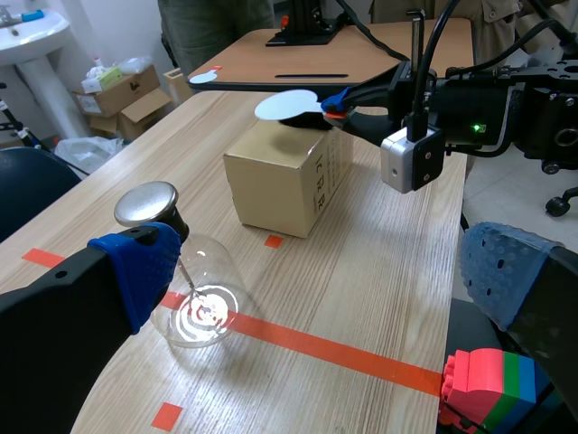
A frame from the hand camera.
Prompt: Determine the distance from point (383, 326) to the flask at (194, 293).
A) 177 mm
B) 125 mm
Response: A

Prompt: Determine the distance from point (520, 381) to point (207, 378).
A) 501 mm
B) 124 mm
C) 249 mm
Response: C

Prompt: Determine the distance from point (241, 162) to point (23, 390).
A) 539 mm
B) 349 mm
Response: B

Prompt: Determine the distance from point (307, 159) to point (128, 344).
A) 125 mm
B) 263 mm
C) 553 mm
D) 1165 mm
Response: B

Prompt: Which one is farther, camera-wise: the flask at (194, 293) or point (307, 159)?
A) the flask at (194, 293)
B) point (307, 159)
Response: B

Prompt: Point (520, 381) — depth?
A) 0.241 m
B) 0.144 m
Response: A

